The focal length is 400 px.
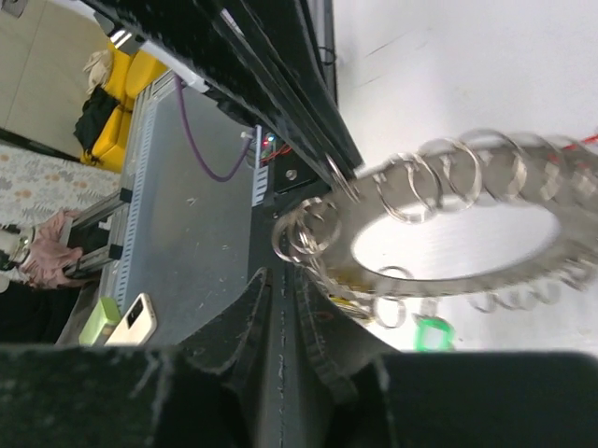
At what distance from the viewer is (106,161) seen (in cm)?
233.1

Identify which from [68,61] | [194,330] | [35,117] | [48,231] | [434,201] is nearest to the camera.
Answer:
[434,201]

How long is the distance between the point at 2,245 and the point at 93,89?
6.178ft

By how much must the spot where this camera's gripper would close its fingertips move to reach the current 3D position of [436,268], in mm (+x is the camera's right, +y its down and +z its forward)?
(128, 20, 211)

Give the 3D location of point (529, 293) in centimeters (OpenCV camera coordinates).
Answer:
(17.3, 5.3, 30.7)

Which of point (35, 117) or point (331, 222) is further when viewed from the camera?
point (35, 117)

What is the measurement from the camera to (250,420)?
7.3 cm

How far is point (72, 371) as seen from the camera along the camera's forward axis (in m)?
0.031

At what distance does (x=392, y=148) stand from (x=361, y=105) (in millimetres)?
82

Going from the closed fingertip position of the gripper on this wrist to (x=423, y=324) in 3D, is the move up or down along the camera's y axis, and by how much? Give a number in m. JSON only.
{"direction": "down", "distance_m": 0.068}

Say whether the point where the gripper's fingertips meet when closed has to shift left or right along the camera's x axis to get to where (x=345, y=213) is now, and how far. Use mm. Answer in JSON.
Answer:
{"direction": "right", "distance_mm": 23}

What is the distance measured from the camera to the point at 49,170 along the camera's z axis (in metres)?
2.240

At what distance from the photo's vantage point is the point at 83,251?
35.93 inches

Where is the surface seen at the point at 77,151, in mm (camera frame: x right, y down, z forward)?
(-1362, -443, 2419)

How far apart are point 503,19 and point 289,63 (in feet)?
1.222

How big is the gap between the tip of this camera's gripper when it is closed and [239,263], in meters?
0.398

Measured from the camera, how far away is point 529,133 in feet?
1.123

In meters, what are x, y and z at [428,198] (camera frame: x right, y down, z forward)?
(0.044, -0.009, 0.140)

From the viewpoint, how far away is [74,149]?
7.925 ft

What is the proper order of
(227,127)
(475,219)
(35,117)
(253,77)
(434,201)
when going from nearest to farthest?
(253,77) → (434,201) → (475,219) → (227,127) → (35,117)

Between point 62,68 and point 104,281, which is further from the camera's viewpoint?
point 62,68

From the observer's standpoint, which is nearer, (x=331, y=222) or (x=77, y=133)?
(x=331, y=222)

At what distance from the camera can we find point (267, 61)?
0.369 feet

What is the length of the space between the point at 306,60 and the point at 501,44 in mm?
351

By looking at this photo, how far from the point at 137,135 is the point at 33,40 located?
6.818 ft

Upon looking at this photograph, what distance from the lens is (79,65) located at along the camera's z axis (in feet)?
8.279

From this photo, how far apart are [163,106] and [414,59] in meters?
0.596
